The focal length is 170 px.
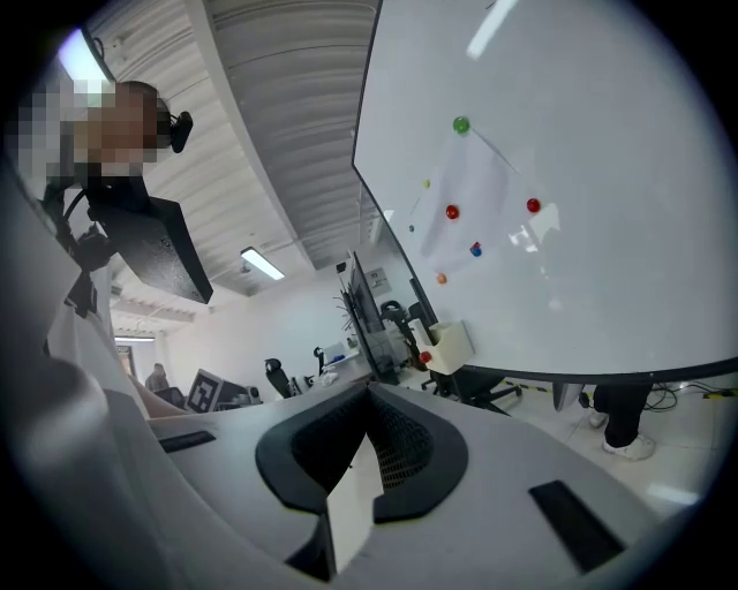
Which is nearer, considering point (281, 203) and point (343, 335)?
point (281, 203)

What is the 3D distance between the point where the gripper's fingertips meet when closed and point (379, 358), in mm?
2277

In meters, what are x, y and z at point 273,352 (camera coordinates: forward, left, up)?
(3.123, 1.836, -1.149)

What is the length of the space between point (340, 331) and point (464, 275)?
10.282ft

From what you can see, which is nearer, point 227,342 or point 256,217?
point 256,217

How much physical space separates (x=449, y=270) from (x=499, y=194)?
23.9 cm

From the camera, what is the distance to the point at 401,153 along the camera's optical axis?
1.456 ft

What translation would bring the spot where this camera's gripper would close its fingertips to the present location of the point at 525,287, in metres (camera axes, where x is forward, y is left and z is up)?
(0.155, -0.306, 0.065)

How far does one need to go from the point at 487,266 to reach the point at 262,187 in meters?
2.346

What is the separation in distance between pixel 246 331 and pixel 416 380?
355.3 centimetres

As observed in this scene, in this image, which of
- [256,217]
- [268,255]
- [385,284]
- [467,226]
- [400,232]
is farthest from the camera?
[385,284]

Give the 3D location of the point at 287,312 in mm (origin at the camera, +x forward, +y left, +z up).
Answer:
(3392, 1622, -387)

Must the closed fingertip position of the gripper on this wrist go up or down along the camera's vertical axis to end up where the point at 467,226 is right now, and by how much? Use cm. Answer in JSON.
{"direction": "up", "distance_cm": 20.5}

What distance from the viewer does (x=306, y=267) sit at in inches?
148.00

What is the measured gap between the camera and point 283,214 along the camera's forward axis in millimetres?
2092

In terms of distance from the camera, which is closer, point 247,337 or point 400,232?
point 400,232

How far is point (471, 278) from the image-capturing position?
15.33 inches

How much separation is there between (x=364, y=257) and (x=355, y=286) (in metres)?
2.021

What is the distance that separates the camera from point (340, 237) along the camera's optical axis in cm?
338.3

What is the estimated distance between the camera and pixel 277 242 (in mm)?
2691

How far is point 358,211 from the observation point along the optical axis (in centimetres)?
290.3

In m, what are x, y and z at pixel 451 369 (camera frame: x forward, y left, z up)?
(0.432, -0.234, -0.208)

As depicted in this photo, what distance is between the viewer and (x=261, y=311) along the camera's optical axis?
131.95 inches

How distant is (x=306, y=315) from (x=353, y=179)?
2.596m

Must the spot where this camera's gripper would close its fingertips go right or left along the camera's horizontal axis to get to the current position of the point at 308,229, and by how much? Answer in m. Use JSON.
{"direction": "left", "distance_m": 0.991}

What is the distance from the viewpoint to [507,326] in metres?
0.322

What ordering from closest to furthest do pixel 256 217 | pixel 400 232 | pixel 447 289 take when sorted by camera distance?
pixel 447 289
pixel 400 232
pixel 256 217
